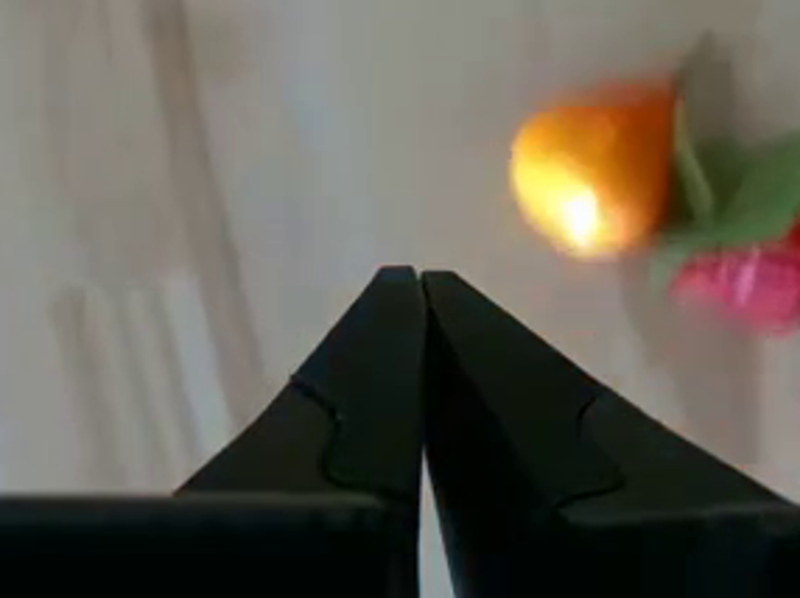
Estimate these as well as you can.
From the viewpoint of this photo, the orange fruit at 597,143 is 16.9 centimetres away.
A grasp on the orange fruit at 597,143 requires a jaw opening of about 3.0 centimetres.
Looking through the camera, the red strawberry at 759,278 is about 16.4 centimetres away.
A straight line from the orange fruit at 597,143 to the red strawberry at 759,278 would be 3.8 centimetres long.
